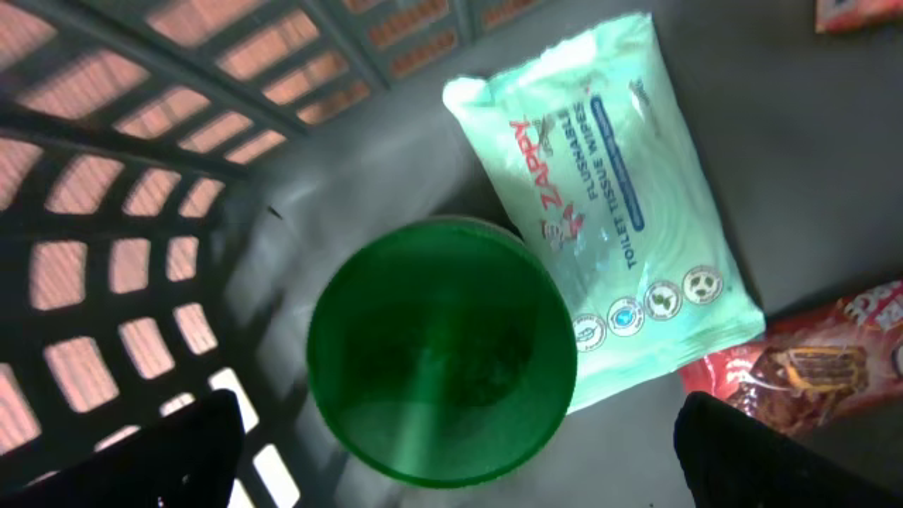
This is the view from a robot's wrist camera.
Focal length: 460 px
Prompt: Report the horizontal and vertical correction that brings the gripper in line with the green packet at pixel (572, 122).
Response: right 1.6 inches / up 1.7 inches

Prompt: Along the approach direction, how far must the gripper still advance to reach the green packet?
Response: approximately 3.7 inches

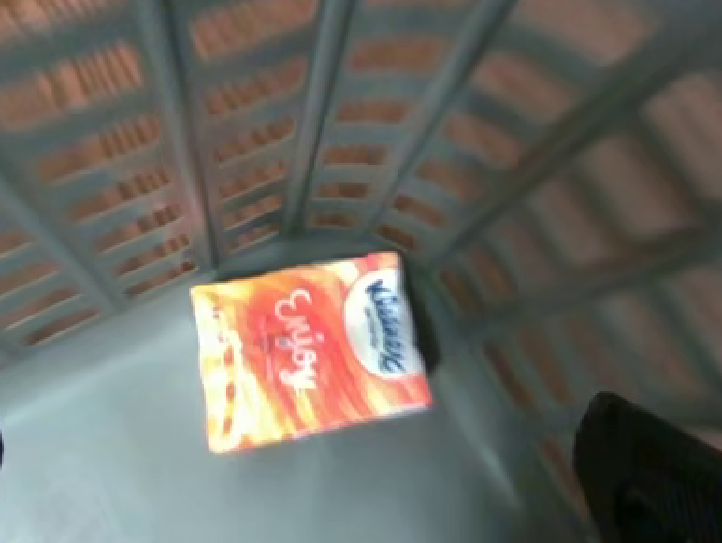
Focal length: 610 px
Prompt: Along the approach direction, how far must the gripper still advance to reach the small orange box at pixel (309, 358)?
Response: approximately 3.5 inches

